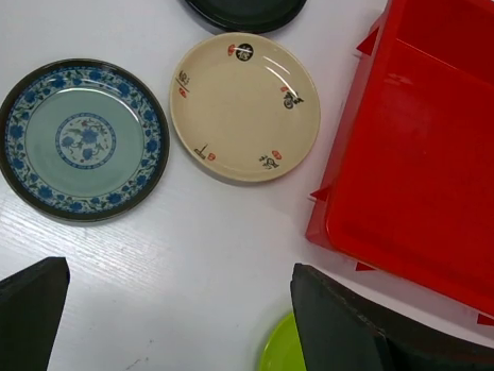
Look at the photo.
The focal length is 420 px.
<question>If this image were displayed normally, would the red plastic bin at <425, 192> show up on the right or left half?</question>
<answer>right</answer>
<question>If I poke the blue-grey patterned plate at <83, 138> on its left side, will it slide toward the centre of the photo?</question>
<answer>yes</answer>
